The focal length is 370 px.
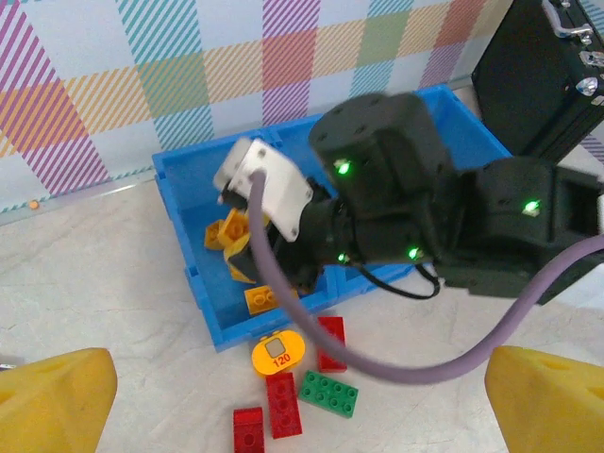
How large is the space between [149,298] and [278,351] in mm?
184

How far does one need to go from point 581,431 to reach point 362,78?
688mm

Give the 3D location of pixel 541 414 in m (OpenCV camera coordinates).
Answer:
(0.049, 0.038, 0.074)

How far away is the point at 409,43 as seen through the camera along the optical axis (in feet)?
2.161

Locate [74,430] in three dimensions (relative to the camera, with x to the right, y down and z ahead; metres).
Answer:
(-0.047, 0.043, 0.077)

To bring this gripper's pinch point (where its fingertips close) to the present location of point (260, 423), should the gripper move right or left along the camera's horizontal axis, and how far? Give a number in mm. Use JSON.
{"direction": "left", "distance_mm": 40}

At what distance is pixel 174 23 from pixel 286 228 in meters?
0.324

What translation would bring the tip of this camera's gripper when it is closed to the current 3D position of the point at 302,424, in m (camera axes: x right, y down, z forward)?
(0.006, 0.187, 0.323)

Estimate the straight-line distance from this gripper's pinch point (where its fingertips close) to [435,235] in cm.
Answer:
15.8

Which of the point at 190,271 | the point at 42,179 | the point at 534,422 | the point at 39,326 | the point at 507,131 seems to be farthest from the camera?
the point at 507,131

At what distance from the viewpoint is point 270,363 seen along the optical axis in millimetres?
418

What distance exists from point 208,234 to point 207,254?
0.028m

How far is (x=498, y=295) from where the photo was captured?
0.724 ft

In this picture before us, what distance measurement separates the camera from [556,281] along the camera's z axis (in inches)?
8.17

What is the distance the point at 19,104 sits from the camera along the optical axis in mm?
438

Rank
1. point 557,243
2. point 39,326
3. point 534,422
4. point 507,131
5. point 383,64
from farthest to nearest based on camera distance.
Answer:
point 383,64 → point 507,131 → point 39,326 → point 557,243 → point 534,422

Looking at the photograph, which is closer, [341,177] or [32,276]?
[341,177]

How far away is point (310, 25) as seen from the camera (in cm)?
53.7

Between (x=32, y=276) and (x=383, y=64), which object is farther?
(x=383, y=64)

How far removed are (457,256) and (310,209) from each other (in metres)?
0.122

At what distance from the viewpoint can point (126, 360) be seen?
436 millimetres

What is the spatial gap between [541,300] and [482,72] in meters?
0.634

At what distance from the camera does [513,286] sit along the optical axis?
20.8cm

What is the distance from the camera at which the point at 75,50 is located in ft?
1.378

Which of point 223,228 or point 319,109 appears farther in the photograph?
point 319,109

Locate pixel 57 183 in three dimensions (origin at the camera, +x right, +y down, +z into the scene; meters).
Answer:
(-0.357, -0.066, 0.547)

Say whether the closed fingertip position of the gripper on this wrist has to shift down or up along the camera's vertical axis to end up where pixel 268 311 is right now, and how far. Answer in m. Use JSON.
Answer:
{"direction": "down", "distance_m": 0.070}
